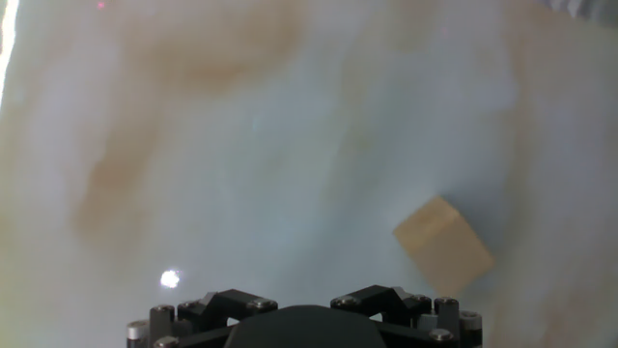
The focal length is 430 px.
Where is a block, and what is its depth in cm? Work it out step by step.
Location: (442, 246)
Endpoints: (416, 210), (470, 282)
Size in pixels = sqrt((470 - 416)^2 + (282 - 210)^2) = 90 px
True size ≈ 8.2 cm
Distance = focal length * true size / size in pixels = 430 * 8.2 / 90 = 39.2 cm
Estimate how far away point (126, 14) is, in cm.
38.4
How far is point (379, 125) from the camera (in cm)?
41.7
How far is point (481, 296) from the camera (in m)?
0.46
